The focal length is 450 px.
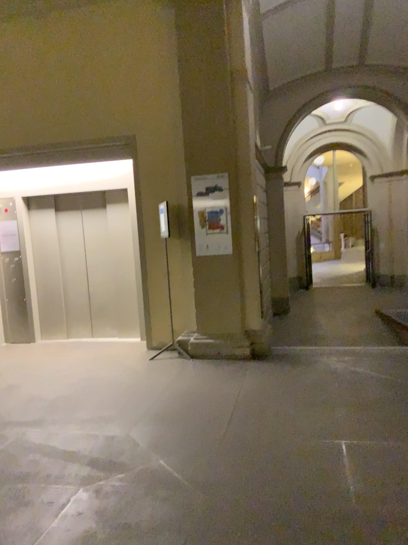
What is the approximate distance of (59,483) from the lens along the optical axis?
2.66 meters

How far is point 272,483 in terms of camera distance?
251cm

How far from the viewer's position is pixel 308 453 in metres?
2.80

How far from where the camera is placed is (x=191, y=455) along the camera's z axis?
287 cm

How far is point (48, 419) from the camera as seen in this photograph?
3.58 metres

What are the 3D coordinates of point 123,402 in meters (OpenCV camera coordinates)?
(-0.68, 1.16, 3.85)

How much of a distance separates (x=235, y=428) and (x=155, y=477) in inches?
30.4

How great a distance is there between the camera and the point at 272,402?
3.65 m

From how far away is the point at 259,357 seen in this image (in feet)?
16.1

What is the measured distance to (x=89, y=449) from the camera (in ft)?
10.0

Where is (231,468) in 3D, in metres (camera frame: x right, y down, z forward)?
(0.17, 1.20, 2.69)

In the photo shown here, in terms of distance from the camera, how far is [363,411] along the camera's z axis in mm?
3371

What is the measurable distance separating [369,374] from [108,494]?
2.61 metres

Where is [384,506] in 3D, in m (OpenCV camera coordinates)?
(0.91, 1.20, 2.26)
